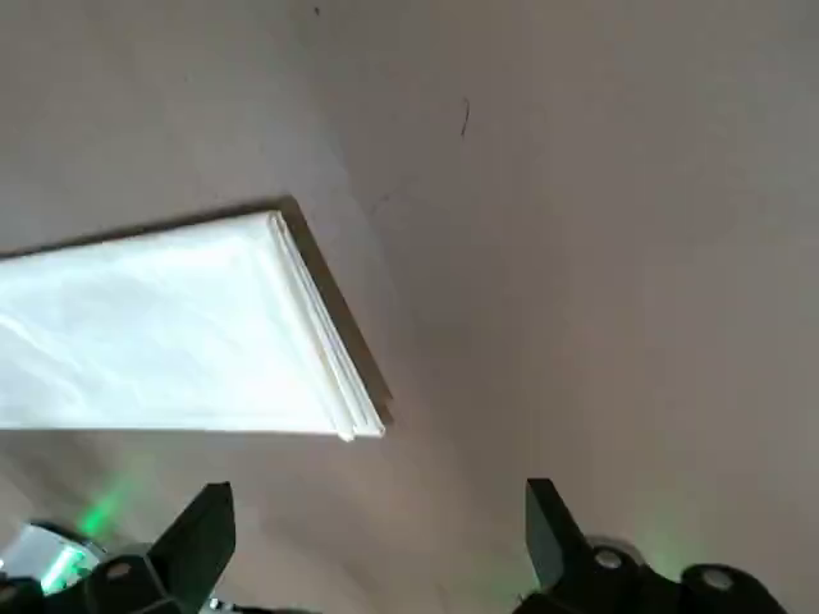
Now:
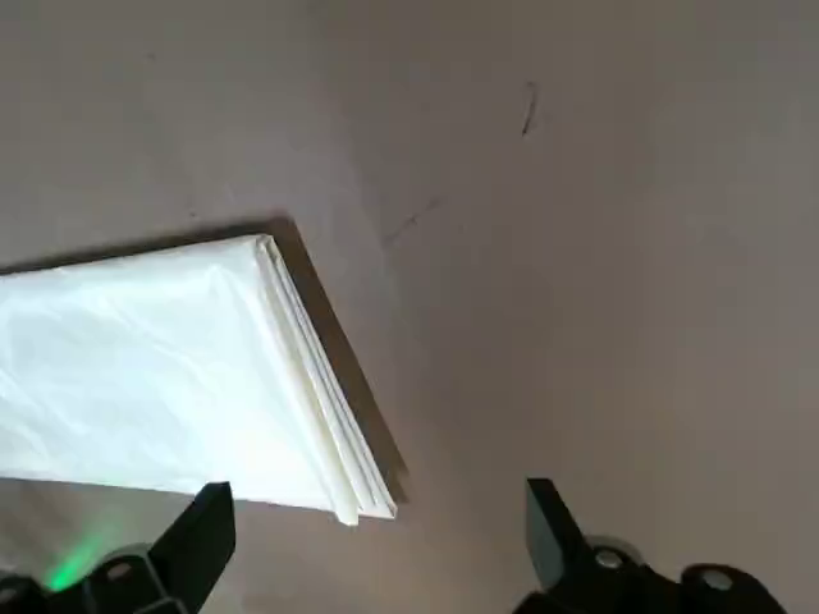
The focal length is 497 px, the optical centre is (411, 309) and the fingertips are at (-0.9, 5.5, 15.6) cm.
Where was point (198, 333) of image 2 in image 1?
[221, 293]
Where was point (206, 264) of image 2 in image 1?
[228, 236]
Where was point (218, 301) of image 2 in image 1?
[238, 267]
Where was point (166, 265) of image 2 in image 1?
[193, 238]
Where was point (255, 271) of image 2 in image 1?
[269, 242]
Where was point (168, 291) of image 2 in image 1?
[195, 259]
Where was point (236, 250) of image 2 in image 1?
[252, 224]
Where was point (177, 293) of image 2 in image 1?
[202, 262]
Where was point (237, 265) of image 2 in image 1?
[254, 237]
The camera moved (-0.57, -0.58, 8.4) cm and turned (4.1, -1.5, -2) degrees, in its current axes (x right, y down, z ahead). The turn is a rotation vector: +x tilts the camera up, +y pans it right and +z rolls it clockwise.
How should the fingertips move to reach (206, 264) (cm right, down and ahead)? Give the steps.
In image 1: (228, 236)
Lens distortion: small
Without the rotation = (228, 236) rotated by (-4.1, 1.5, 2) degrees = (246, 267)
Parallax in x = 246 - 206 = 40 px
Pixels from centre = 246 - 411 = -165 px
Depth = (focal length * move right - pixels from centre * move ahead) / parallax = (497 * (-0.57) - (-165) * 8.4) / 40 = (-283.29 - (-1386)) / 40 = 1102.71 / 40 = 27.6 cm
Right of the camera = (x - centre x) * depth / focal length = (206 - 411) * 27.6 / 497 = -11.4 cm
Down from the camera = (y - centre y) * depth / focal length = (264 - 309) * 27.6 / 497 = -2.5 cm
From the fingertips = (right, down, depth) - fingertips = (-11.4, -2.5, 27.6) - (-0.9, 5.5, 15.6) = (-10.5, -8.0, 12.0) cm
Would the fingertips close on that exact spot? no
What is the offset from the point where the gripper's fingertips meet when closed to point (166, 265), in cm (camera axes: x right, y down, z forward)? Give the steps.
In image 1: (193, 238)
Lens distortion: small
Without the rotation = (193, 238) rotated by (-4.1, 1.5, 2) degrees = (212, 267)
Parallax in x = 212 - 166 = 46 px
Pixels from centre = 212 - 411 = -199 px
Depth = (focal length * move right - pixels from centre * move ahead) / parallax = (497 * (-0.57) - (-199) * 8.4) / 46 = (-283.29 - (-1671.6)) / 46 = 1388.31 / 46 = 30.2 cm
Right of the camera = (x - centre x) * depth / focal length = (166 - 411) * 30.2 / 497 = -14.9 cm
Down from the camera = (y - centre y) * depth / focal length = (265 - 309) * 30.2 / 497 = -2.7 cm
From the fingertips = (right, down, depth) - fingertips = (-14.9, -2.7, 30.2) - (-0.9, 5.5, 15.6) = (-14.0, -8.2, 14.6) cm
Would the fingertips close on that exact spot? no
